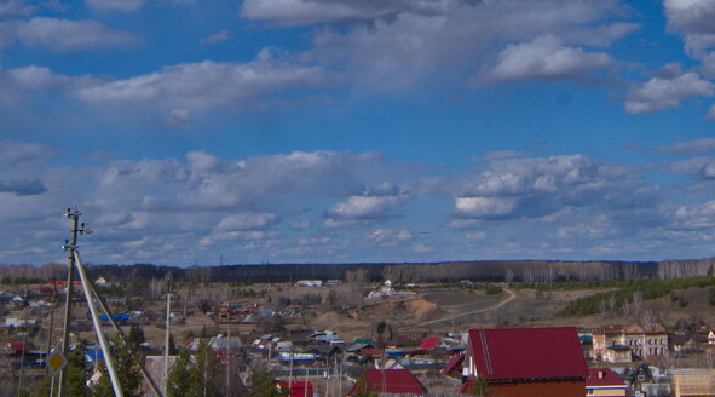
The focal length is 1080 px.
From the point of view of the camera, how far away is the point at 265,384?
48445 mm

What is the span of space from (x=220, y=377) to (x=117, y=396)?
1763 cm

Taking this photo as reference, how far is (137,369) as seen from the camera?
5130 centimetres

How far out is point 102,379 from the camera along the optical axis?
57.7m

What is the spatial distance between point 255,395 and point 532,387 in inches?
584

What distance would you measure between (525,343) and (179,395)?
703 inches

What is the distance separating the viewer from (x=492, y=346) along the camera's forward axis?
56.5 m

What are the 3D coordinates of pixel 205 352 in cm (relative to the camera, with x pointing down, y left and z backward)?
(727, 718, -5092)

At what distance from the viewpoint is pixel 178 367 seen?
50.9m

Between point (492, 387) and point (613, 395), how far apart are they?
1989 cm

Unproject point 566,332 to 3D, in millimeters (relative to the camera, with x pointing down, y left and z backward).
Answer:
(6736, -10429, -57350)

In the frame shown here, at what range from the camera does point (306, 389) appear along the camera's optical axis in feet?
206

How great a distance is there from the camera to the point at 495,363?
182 ft

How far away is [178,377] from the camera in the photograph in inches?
1987

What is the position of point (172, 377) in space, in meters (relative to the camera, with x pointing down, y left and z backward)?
(8.39, 8.68, -50.69)

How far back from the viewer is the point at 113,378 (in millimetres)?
34754
